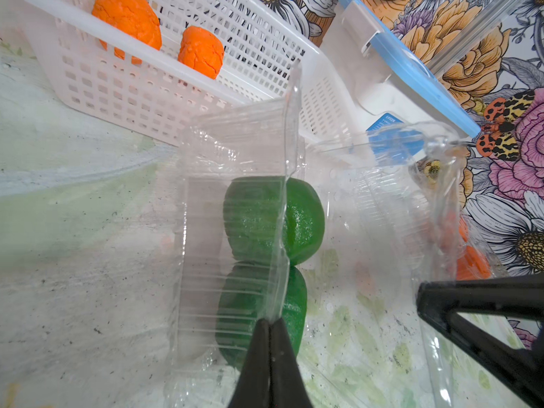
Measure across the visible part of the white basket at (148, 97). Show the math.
Physical size ~ 34.6 cm
Edges: (45, 72), (336, 72)
Size in the image = 336 - 45 = 291 px
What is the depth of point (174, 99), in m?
0.193
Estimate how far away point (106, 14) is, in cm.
23.3
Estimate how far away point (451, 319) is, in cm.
12.6
